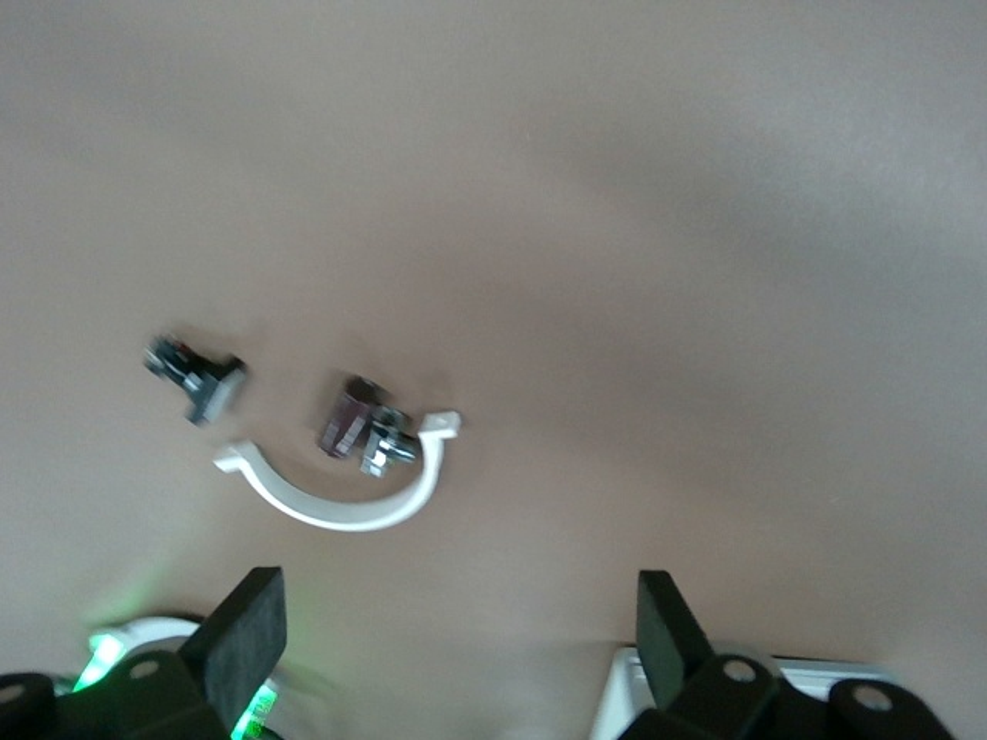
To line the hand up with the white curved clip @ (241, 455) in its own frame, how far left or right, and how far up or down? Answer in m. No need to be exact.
In the gripper's own frame, pointing the fingers straight at the white curved clip @ (241, 455) calls for a shift of 0.20m left and 0.03m down.
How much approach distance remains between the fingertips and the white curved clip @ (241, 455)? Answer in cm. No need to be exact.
The white curved clip @ (241, 455) lies ahead of the gripper tips, along the gripper axis, by 31cm.
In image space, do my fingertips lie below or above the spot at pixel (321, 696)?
The fingertips appear above the spot at pixel (321, 696) in the picture.
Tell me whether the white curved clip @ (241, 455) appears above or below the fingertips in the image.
The white curved clip @ (241, 455) appears above the fingertips in the image.
